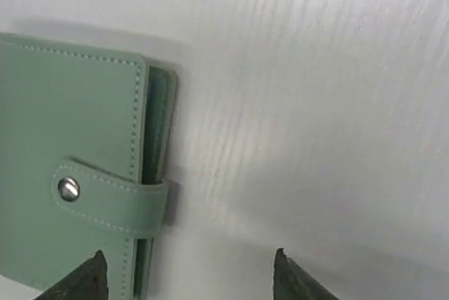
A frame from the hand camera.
### left or right for the card holder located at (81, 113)
left

### Teleop check — nudging the hand 9 centimetres forward, would it still be short of the card holder? Yes or no?
no

